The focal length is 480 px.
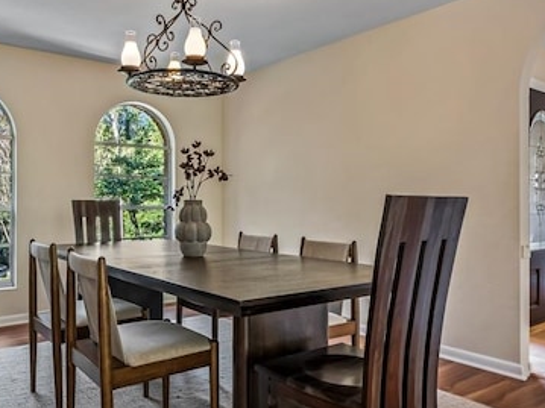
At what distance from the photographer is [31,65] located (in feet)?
13.6

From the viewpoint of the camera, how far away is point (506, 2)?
319cm

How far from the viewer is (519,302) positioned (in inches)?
126

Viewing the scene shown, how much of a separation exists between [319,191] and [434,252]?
2894 millimetres

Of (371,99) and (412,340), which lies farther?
(371,99)

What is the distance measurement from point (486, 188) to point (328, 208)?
4.56 ft

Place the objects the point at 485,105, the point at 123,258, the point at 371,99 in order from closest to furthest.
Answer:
the point at 123,258 < the point at 485,105 < the point at 371,99

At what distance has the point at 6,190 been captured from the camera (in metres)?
4.08

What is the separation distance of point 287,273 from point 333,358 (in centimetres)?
44

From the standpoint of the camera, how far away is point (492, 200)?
3.31 meters

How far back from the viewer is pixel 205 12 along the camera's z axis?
3464mm

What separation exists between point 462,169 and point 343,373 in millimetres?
2162

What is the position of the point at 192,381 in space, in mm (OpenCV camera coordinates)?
(-503, 1088, 2904)

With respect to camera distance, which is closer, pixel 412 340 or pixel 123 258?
pixel 412 340

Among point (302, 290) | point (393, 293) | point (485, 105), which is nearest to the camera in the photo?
point (393, 293)

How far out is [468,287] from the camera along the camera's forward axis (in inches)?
136

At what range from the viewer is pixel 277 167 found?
488 centimetres

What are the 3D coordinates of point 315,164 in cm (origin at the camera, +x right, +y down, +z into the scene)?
(37, -37, 448)

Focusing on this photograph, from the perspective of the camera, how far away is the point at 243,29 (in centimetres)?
388

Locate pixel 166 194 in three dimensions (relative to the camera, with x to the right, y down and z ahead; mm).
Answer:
(-1196, -103, 5202)

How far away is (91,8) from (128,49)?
1.02 metres

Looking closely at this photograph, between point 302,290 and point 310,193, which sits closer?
point 302,290

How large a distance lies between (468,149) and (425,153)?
31cm
